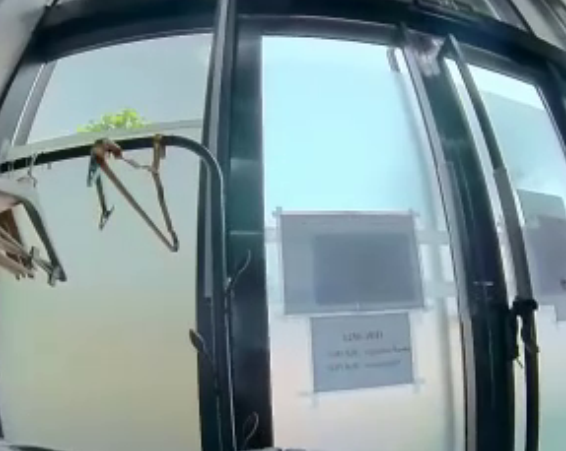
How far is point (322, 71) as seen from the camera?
3.661 feet

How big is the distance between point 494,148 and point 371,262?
25.91 inches

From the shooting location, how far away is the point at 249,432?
0.636 metres

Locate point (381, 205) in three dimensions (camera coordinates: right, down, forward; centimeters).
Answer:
(30.2, -6.7, 90.9)

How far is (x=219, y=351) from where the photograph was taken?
442 mm

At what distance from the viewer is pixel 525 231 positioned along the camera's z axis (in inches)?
32.89

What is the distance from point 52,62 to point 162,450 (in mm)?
1681

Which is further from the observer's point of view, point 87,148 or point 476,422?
point 476,422

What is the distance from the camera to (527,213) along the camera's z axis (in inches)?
37.14

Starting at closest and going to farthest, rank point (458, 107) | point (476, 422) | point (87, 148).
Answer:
point (87, 148) → point (476, 422) → point (458, 107)

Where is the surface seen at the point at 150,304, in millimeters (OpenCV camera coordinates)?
(-366, 204, 763)

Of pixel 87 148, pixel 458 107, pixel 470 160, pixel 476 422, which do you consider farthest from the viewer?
pixel 458 107

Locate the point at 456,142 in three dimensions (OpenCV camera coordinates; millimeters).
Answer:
(608, -318, 996)

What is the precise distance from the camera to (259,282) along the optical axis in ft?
2.590

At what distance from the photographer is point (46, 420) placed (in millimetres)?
614

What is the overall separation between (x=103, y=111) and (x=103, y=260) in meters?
0.624

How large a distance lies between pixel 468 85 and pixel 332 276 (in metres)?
1.010

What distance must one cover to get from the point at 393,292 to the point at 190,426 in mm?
675

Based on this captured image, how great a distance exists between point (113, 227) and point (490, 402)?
1.250 meters

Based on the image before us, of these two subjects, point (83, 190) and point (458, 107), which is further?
point (458, 107)

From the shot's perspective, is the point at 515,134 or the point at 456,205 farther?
the point at 515,134

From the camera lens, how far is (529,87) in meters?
1.254

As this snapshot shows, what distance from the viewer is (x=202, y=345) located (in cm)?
45.1
